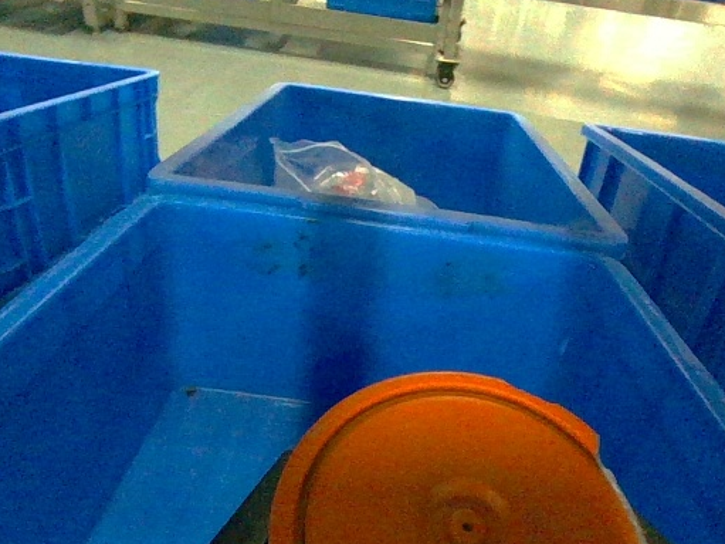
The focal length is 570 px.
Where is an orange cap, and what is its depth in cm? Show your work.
Pixel: (451, 523)
Edges: (271, 517), (629, 517)
Size in the image = 629 - 271 = 358 px
True size ≈ 4.2 cm
Depth = focal length · true size / size in the image = 570 · 4.2 / 358 = 6.7 cm
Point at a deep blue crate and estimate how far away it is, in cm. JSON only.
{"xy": [44, 142], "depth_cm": 56.8}
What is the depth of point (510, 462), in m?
0.07
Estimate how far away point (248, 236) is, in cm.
40.7
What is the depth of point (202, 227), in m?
0.40
